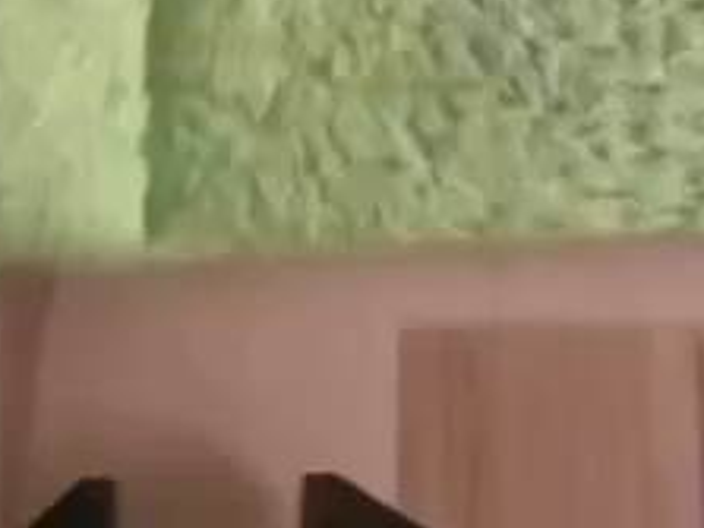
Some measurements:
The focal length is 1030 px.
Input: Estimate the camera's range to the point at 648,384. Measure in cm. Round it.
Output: 13
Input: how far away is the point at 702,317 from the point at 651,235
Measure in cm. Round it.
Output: 1
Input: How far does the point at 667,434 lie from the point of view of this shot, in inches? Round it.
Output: 5
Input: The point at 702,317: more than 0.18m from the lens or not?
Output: nope
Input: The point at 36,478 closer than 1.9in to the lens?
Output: nope
